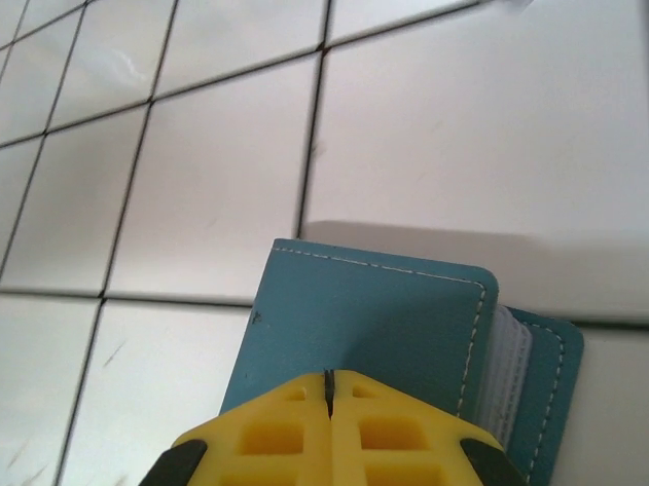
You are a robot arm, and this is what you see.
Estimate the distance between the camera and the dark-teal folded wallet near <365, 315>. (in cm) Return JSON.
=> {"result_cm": 9.4}
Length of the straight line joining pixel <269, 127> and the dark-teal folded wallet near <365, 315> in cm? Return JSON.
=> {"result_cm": 8.3}
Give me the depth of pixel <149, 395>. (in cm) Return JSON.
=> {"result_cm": 13.8}
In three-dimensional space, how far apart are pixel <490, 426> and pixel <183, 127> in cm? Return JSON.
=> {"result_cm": 15.3}
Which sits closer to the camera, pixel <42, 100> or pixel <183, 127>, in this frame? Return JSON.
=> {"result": "pixel <183, 127>"}
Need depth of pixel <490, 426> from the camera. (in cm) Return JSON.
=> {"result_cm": 8.5}
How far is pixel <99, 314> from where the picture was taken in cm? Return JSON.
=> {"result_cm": 16.2}
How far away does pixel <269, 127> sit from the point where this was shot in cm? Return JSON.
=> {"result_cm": 14.5}
